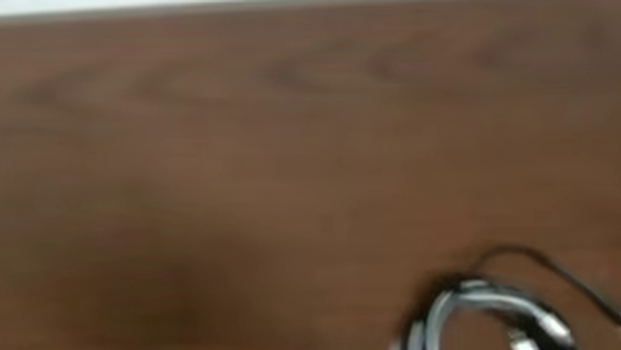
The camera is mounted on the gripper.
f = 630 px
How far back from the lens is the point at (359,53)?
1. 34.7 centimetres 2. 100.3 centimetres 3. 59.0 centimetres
3

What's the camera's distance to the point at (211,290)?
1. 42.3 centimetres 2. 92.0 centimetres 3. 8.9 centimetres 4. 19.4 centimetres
1

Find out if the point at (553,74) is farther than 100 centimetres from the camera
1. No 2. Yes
1

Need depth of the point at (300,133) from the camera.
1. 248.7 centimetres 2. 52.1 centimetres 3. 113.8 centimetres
2

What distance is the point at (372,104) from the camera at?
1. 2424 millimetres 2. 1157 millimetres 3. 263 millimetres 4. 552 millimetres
4

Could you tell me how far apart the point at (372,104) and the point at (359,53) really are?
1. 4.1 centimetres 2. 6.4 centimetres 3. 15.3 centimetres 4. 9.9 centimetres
2

